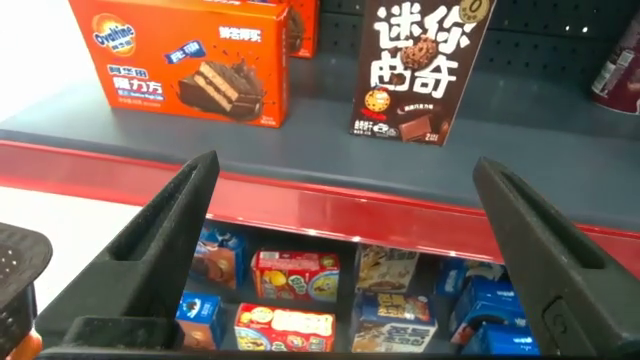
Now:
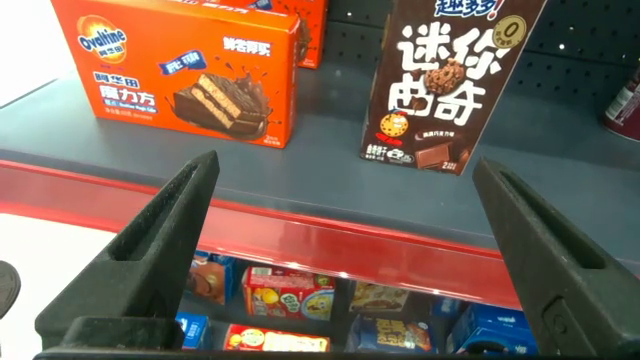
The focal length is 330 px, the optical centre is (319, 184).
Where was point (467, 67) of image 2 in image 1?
[439, 42]
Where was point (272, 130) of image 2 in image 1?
[267, 111]
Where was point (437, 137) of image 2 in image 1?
[417, 110]
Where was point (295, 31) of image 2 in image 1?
[283, 19]
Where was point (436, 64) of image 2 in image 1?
[410, 41]
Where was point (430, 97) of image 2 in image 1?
[408, 72]
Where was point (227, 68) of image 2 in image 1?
[224, 55]
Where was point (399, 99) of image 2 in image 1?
[380, 76]
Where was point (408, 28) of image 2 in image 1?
[382, 9]
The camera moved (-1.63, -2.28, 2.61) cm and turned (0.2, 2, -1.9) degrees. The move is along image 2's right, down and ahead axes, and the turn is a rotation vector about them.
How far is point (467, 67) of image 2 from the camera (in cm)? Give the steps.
In image 1: (439, 42)
Lens distortion: small
With the camera's turn undone = (439, 42) rotated by (-0.2, -2, 1.9) degrees = (430, 49)
Shift in x = 430 − 467 = -37 px
Pixels from centre = 430 − 319 = 111 px
Depth = (focal length × move right − pixels from centre × move ahead) / shift = (330 × (-1.63) − 111 × 2.61) / (-37) = (-537.9 − 289.71) / (-37) = -827.61 / (-37) = 22.4 cm
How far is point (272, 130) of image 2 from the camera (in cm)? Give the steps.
In image 1: (267, 111)
Lens distortion: small
With the camera's turn undone = (267, 111) rotated by (-0.2, -2, 1.9) degrees = (258, 110)
Shift in y = 110 − 130 = -20 px
Pixels from centre = 110 − 184 = -74 px
Depth = (focal length × move down − pixels from centre × move ahead) / shift = (330 × (-2.28) − (-74) × 2.61) / (-20) = (-752.4 − (-193.14)) / (-20) = -559.26 / (-20) = 28.0 cm
